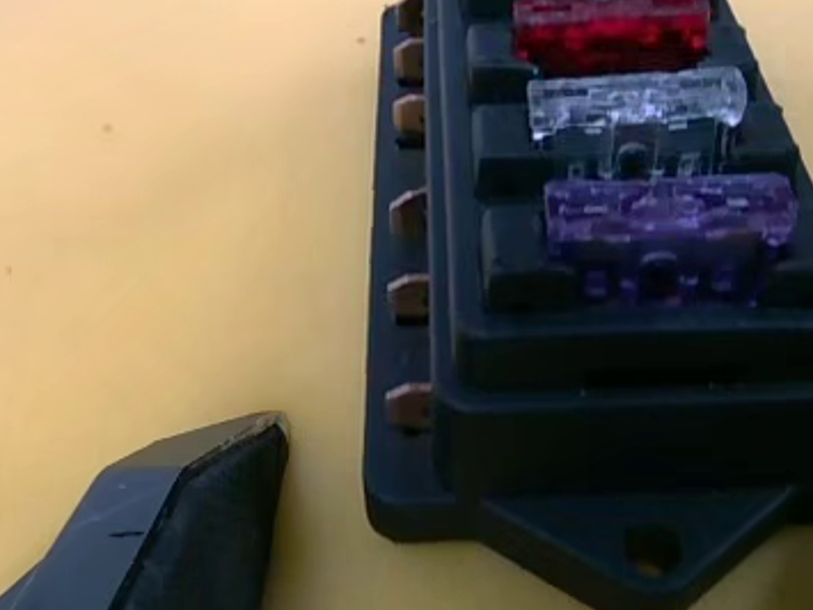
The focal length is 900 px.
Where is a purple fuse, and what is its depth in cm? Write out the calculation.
Position in the image: (653, 241)
Endpoints: (549, 244), (791, 236)
Apparent size = √((791 - 549)² + (244 - 236)²) = 242 px
Actual size ≈ 2.2 cm
Depth = focal length · actual size / apparent size = 900 · 2.2 / 242 = 8.2 cm
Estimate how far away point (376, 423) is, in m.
0.10
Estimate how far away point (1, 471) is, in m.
0.10
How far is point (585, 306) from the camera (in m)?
0.08
